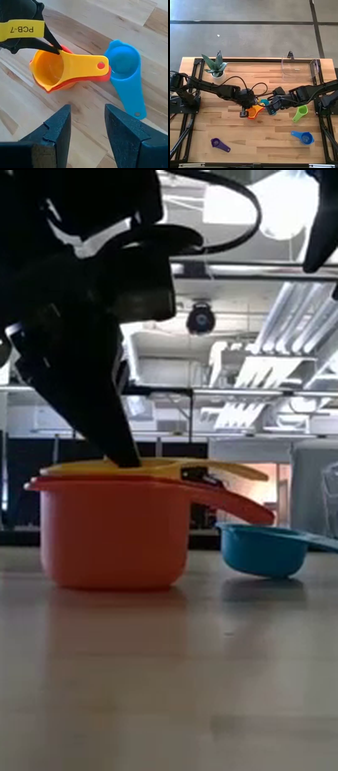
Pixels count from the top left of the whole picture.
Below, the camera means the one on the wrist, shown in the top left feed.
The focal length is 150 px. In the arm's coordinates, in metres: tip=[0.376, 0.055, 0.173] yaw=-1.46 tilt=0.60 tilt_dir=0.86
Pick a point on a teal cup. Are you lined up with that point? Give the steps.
Teal cup: at (126, 70)
Spot straight below the gripper: (123, 102)
Gap right in the picture ≈ 0.007 m
Gap up in the picture ≈ 0.054 m
Picture right, in the arm's axes = (cos(yaw), sin(yaw)) = (cos(-1.46), sin(-1.46)) = (0.111, -0.994)
Picture up, in the arm's axes = (-sin(yaw), cos(yaw)) = (0.994, 0.111)
Move = gap right · picture right + gap up · picture up = 0.007 · (0.111, -0.994) + 0.054 · (0.994, 0.111) = (0.054, -0.001) m
Target = tip + move = (0.376, 0.055) + (0.054, -0.001) = (0.430, 0.054) m
Length of the move = √(0.054² + (-0.001)²) = 0.054 m
Lined up (within 0.02 m)? 0.054 ≥ 0.02, so no
